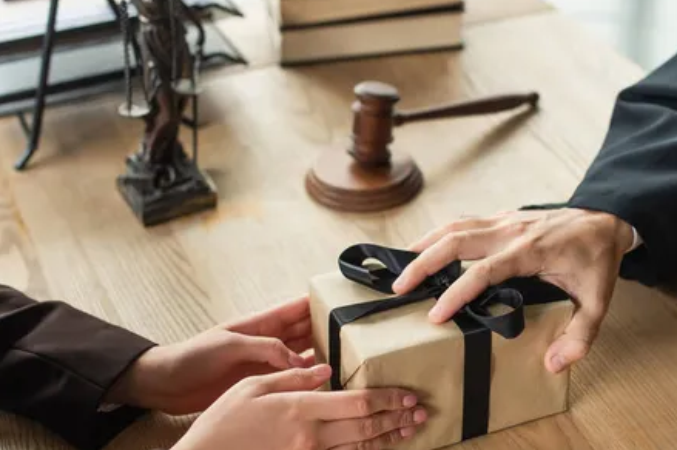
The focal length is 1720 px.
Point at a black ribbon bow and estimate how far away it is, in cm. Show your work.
Position in the image: (464, 319)
Endpoints: (338, 264), (511, 338)
Apparent size = sqrt((511 - 338)**2 + (338 - 264)**2) = 188 px
Physical size ~ 12.1 cm
Distance = focal length * physical size / apparent size = 1720 * 12.1 / 188 = 110.7 cm
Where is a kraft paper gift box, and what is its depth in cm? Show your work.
Position in the image: (441, 353)
Endpoints: (312, 304), (568, 387)
Apparent size = sqrt((568 - 312)**2 + (387 - 304)**2) = 269 px
Physical size ~ 17.2 cm
Distance = focal length * physical size / apparent size = 1720 * 17.2 / 269 = 110.0 cm
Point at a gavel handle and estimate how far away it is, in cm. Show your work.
Position in the image: (468, 108)
Endpoints: (394, 119), (538, 97)
Apparent size = sqrt((538 - 394)**2 + (119 - 97)**2) = 146 px
Physical size ~ 12.4 cm
Distance = focal length * physical size / apparent size = 1720 * 12.4 / 146 = 146.1 cm
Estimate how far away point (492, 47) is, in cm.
160.7
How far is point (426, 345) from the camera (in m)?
1.066
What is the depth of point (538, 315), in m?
1.103
